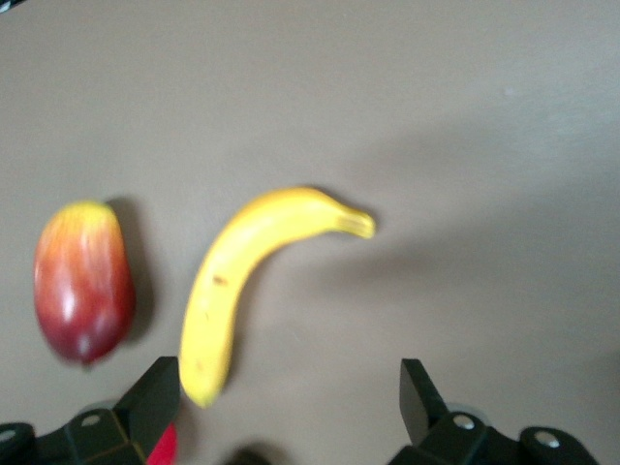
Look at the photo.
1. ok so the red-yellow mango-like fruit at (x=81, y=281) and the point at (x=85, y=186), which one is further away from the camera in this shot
It would be the point at (x=85, y=186).
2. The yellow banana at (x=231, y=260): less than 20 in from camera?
yes
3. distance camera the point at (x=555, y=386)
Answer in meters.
Around 0.268 m.
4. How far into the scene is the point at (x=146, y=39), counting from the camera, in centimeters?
The point at (x=146, y=39) sits about 28.2 cm away.
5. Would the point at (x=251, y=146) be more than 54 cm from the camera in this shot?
no
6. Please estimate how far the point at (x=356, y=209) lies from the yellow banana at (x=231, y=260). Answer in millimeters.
About 92 mm apart.
